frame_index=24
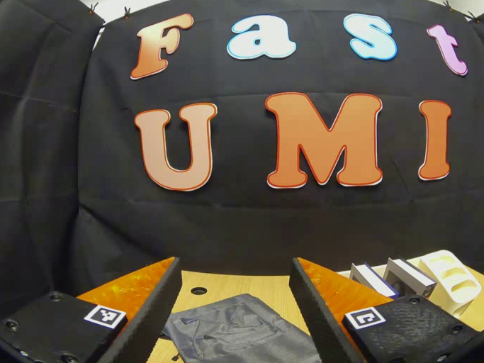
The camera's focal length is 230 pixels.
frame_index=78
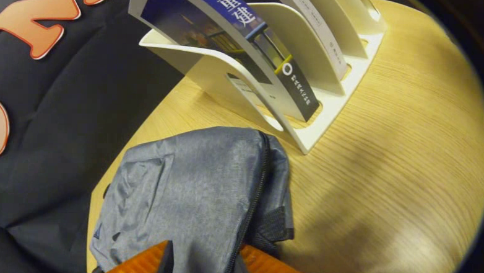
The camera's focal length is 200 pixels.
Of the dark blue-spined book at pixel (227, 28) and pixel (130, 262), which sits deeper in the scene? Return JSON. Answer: {"estimate": "dark blue-spined book at pixel (227, 28)"}
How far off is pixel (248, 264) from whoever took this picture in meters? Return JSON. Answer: {"estimate_m": 0.097}
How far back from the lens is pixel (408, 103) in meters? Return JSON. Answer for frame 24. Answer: {"estimate_m": 0.577}
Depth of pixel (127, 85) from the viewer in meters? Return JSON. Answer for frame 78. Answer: {"estimate_m": 0.500}
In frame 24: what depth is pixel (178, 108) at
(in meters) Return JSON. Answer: {"estimate_m": 0.703}
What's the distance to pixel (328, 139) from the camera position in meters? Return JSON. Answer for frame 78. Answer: {"estimate_m": 0.206}
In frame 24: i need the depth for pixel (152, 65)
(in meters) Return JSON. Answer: {"estimate_m": 0.710}
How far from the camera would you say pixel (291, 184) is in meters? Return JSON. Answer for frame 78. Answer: {"estimate_m": 0.198}
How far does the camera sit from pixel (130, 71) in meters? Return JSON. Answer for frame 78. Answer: {"estimate_m": 0.485}
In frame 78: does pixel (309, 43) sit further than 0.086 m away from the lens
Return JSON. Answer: {"estimate": true}
